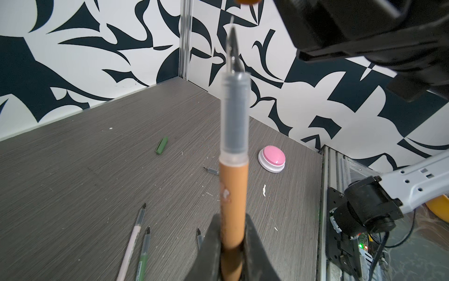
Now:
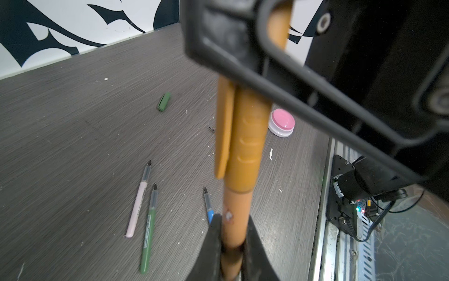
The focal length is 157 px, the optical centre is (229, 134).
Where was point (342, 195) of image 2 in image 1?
[340, 230]
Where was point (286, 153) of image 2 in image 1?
[279, 189]
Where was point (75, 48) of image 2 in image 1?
[87, 103]
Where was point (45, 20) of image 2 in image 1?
[66, 84]
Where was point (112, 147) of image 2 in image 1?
[109, 191]
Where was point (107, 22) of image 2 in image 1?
[117, 81]
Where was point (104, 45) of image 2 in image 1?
[112, 99]
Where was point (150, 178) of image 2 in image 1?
[144, 221]
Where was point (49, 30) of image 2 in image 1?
[67, 91]
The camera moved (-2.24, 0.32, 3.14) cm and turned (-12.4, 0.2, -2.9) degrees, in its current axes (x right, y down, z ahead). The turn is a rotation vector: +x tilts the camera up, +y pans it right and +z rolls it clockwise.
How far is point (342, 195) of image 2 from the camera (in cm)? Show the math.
Match in image 1: (340, 230)
Lens distortion: small, but non-square pixels can throw off triangulation
Estimated depth ~ 38.3 cm
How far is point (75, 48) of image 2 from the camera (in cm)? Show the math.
Match in image 1: (87, 103)
Lens distortion: small, but non-square pixels can throw off triangulation
Estimated depth ~ 43.2 cm
